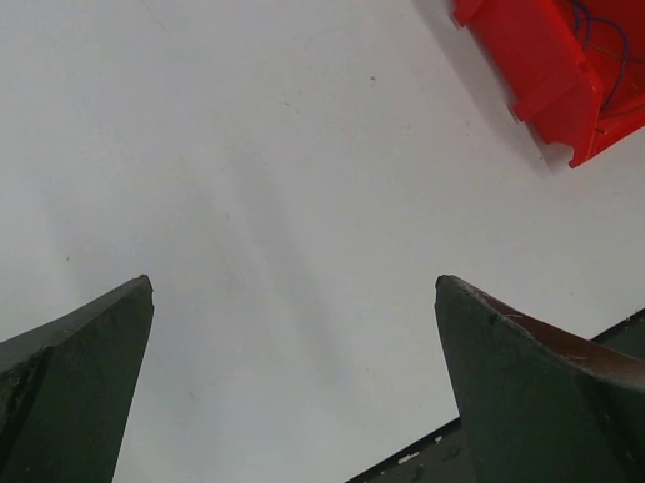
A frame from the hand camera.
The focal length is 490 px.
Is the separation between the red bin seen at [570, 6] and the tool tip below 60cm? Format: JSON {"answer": true}
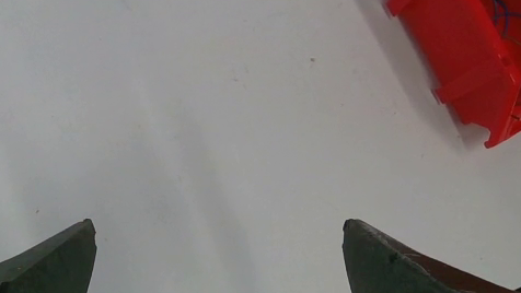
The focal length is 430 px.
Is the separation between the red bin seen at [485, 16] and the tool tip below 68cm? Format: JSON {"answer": true}
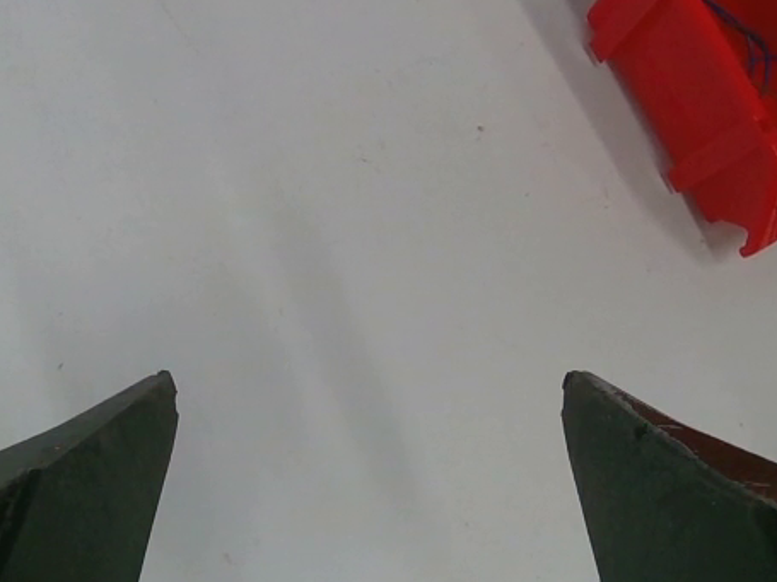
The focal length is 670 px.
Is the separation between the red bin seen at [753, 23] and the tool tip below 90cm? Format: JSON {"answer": true}
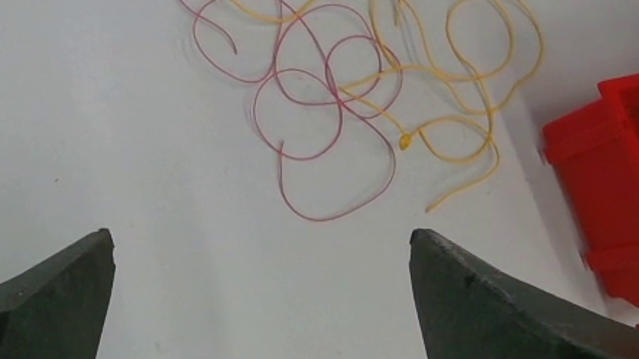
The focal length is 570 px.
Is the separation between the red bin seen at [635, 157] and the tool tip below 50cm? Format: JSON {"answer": true}
